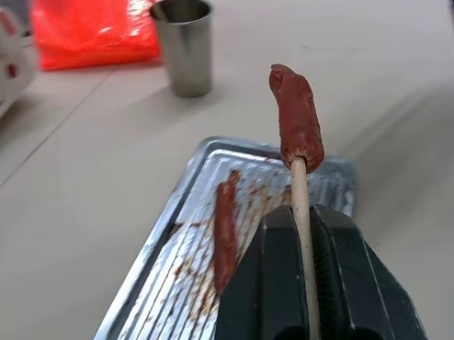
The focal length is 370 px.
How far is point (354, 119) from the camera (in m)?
0.375
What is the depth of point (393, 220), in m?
0.287
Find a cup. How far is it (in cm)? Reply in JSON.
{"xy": [178, 52], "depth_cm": 36.9}
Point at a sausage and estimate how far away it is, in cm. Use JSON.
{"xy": [300, 141], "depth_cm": 11.5}
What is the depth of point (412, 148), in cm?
34.9
